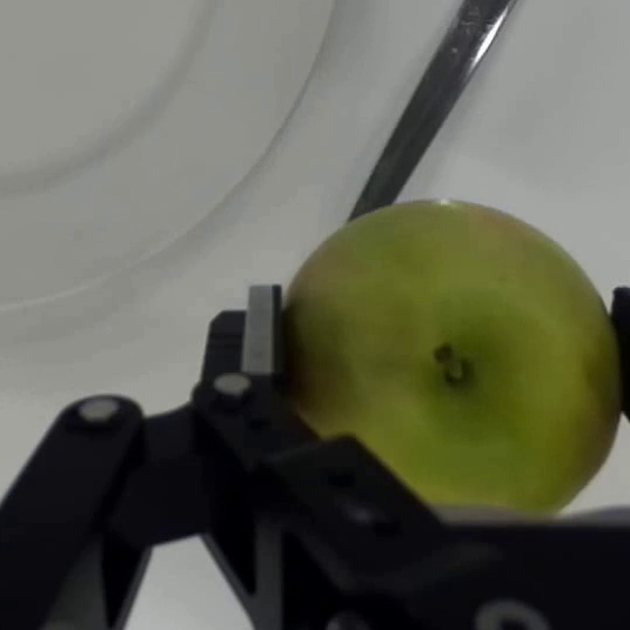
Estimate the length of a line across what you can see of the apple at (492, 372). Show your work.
Actual span ≈ 6.7 cm
Endpoints: (309, 257), (610, 447)
Span in pixels = √((610 - 309)² + (447 - 257)²) = 356 px
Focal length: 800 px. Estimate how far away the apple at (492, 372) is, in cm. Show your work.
Depth = focal length × actual span / span in pixels = 800 × 6.7 / 356 = 15.1 cm
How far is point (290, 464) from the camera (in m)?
0.095
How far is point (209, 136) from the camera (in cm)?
26.0
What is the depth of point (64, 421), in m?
0.114
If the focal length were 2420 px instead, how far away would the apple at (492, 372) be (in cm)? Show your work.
Depth = focal length × actual span / span in pixels = 2420 × 6.7 / 356 = 45.5 cm
